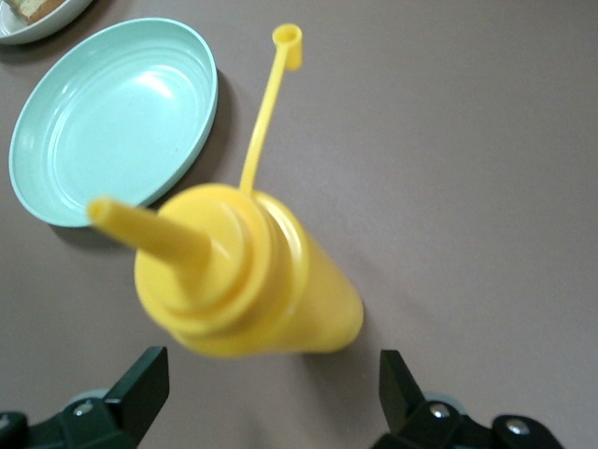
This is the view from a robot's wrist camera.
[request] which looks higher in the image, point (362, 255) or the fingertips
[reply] point (362, 255)
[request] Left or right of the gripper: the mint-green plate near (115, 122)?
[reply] left
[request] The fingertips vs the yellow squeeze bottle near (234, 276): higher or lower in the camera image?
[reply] lower
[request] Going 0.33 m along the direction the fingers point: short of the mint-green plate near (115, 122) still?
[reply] no
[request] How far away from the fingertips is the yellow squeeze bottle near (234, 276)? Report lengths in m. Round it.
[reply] 0.10 m
